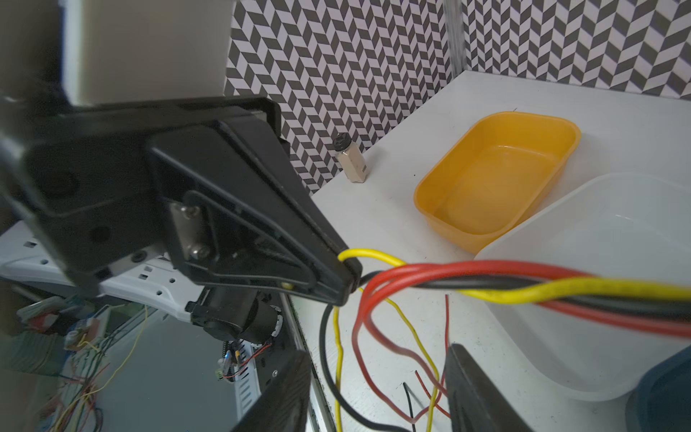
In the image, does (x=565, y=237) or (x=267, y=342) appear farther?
(x=267, y=342)

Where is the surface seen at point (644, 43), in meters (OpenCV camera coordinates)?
(0.465, -0.284, 0.402)

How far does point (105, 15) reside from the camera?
7.1cm

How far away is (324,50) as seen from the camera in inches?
22.02

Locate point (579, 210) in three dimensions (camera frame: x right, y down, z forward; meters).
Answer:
(0.294, -0.016, 0.331)

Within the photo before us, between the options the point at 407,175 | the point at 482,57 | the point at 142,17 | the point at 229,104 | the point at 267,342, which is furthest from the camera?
the point at 482,57

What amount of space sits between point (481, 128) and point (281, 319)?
0.512m

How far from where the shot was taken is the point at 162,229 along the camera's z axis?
0.105 m

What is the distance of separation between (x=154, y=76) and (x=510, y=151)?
54.5 cm

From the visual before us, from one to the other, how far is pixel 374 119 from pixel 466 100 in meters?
0.255

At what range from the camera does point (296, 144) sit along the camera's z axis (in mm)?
627

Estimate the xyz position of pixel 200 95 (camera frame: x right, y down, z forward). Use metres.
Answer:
(-0.075, -0.054, 0.109)

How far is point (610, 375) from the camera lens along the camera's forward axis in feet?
0.808

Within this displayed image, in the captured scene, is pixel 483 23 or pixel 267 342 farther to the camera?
pixel 483 23

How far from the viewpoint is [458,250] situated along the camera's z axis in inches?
16.12

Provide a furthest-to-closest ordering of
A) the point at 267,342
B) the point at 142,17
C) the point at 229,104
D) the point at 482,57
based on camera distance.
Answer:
the point at 482,57 → the point at 267,342 → the point at 229,104 → the point at 142,17

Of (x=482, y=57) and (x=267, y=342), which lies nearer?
(x=267, y=342)

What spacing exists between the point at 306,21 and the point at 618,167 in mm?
632

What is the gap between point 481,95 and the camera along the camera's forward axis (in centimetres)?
65.3

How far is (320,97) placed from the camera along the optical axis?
60.3 centimetres

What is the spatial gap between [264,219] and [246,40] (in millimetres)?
555

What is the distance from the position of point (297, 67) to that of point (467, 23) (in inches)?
18.87

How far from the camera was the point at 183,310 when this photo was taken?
308mm
